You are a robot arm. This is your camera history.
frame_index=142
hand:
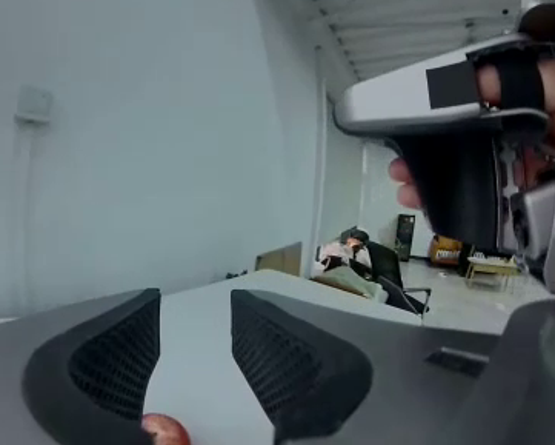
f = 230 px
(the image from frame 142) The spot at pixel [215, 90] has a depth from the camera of 32 in.
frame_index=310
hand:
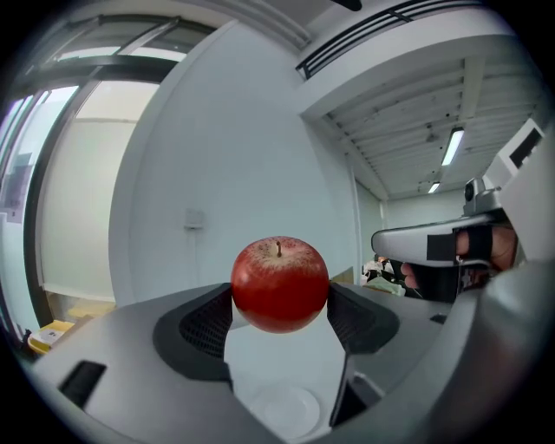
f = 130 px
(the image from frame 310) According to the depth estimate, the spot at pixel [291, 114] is 40 in from the camera.
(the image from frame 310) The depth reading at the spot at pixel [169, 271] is 17 in.
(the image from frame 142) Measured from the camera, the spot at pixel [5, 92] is 9 in away.
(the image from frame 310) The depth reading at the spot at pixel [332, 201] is 52 in.
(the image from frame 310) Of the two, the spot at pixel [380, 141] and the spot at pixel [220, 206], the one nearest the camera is the spot at pixel [220, 206].
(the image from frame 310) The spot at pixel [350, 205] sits 66 in from the camera.
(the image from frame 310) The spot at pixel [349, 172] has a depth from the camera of 71 in.
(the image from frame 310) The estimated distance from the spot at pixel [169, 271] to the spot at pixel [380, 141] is 116 in.
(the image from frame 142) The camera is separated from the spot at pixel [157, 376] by 14 in.
